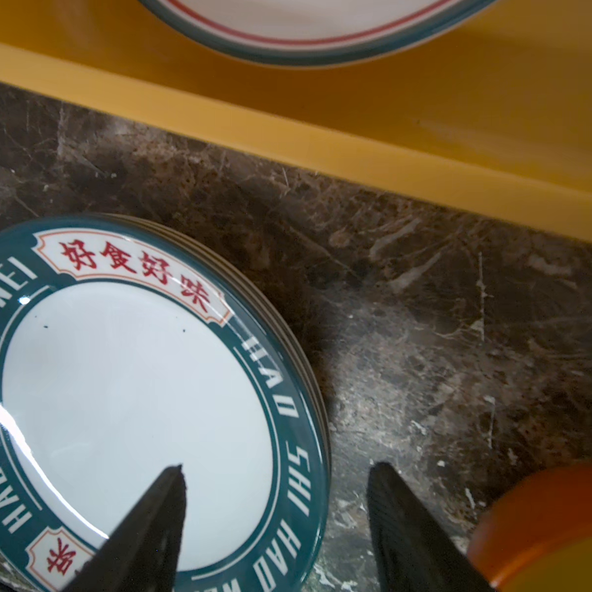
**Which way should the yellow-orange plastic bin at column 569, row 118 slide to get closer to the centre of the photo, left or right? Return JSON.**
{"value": "left"}

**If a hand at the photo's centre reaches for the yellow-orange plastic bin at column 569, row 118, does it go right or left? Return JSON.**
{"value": "right"}

